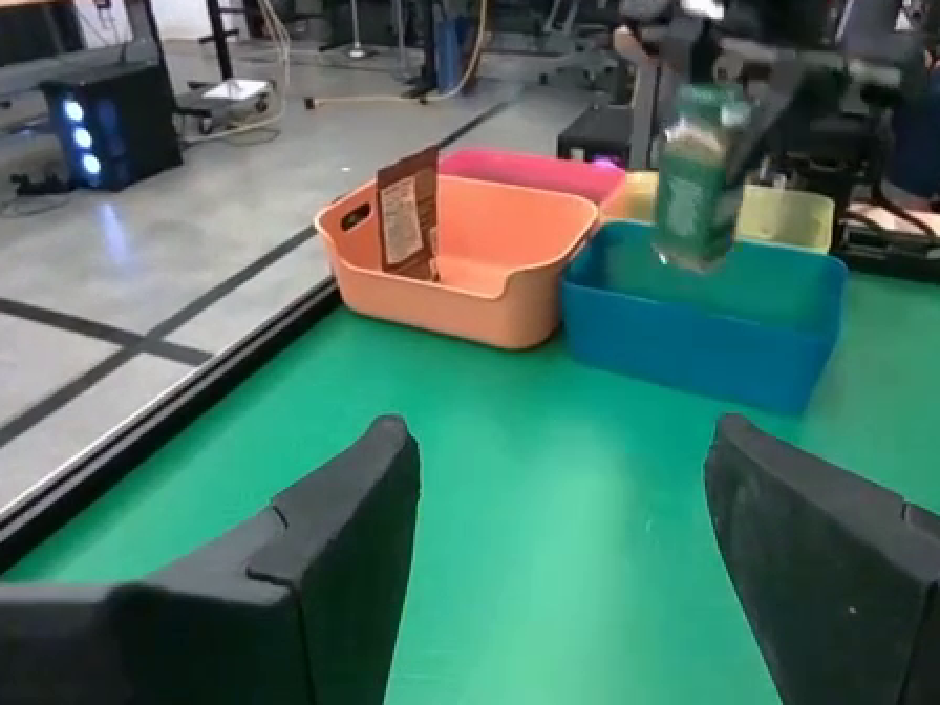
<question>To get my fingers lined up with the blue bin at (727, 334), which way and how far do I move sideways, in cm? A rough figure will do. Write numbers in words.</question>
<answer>Right fourteen centimetres.</answer>
